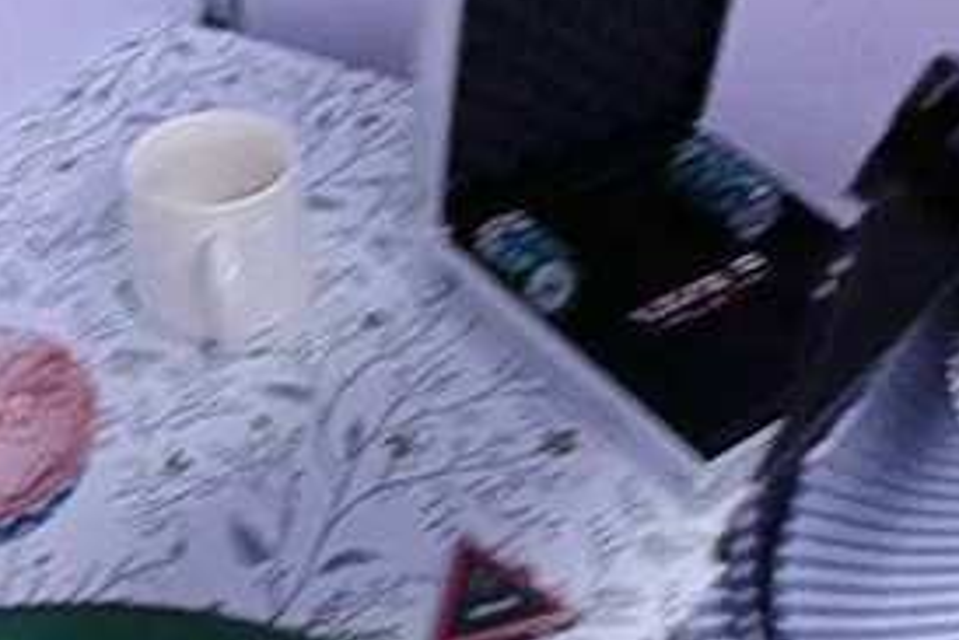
With columns numbered from the right edge, is the column shift that would bring the cream mug to the centre positive or negative?
Answer: negative
Swinging the camera left or right: which one points it more at the cream mug?
Answer: left
